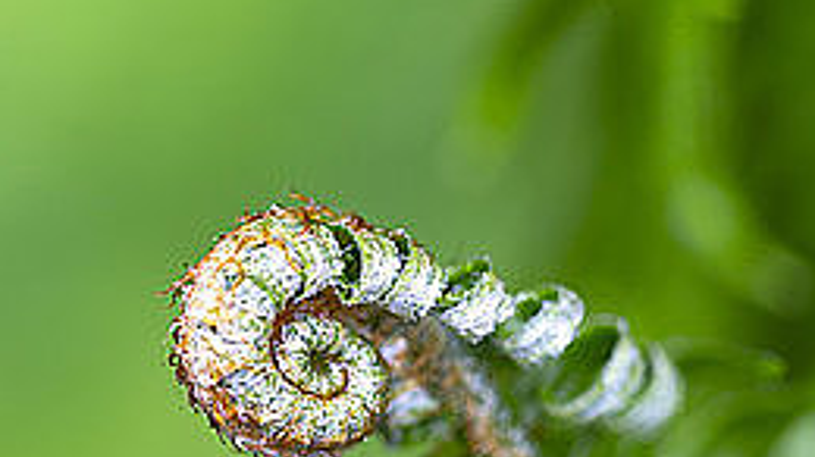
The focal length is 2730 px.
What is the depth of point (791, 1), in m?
0.283
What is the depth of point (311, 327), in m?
0.186
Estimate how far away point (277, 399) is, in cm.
18.4
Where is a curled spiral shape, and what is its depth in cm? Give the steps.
Position in the image: (346, 342)
Opposite edges: (177, 317), (672, 367)
Apparent size = √((672 − 177)² + (367 − 317)²) = 498 px
True size ≈ 3.4 cm
Distance from the camera = focal length × true size ÷ apparent size = 2730 × 3.4 ÷ 498 = 18.6 cm
